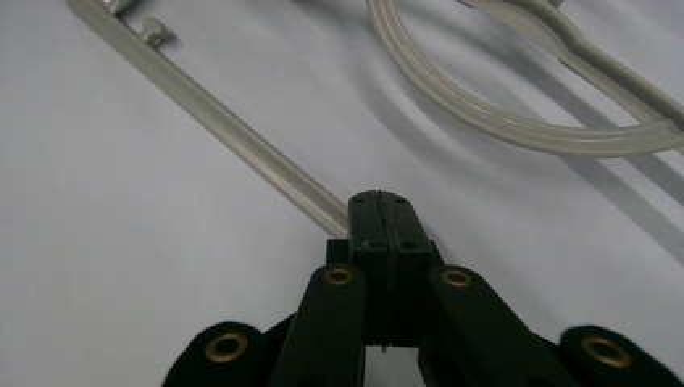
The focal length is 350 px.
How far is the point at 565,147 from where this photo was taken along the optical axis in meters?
0.119

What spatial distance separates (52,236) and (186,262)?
49 mm

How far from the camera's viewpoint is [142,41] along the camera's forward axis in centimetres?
15.3

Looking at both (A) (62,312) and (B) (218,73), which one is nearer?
(A) (62,312)

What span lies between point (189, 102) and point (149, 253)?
6.2 cm

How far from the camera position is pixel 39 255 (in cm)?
11.8

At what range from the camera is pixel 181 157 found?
0.134m

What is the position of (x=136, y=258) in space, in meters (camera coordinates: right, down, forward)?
(-0.070, 0.022, 0.119)

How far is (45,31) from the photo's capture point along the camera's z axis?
6.15 inches

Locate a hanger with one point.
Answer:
(233, 128)

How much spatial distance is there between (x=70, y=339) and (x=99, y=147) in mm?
69

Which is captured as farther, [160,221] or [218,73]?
[218,73]

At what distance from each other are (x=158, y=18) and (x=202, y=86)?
0.046 metres

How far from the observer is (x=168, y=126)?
0.139 meters

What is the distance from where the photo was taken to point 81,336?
10.9 cm

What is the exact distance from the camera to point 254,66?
15.1 centimetres

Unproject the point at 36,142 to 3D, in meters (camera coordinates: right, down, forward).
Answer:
(-0.118, -0.020, 0.135)

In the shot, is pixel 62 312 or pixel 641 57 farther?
pixel 641 57
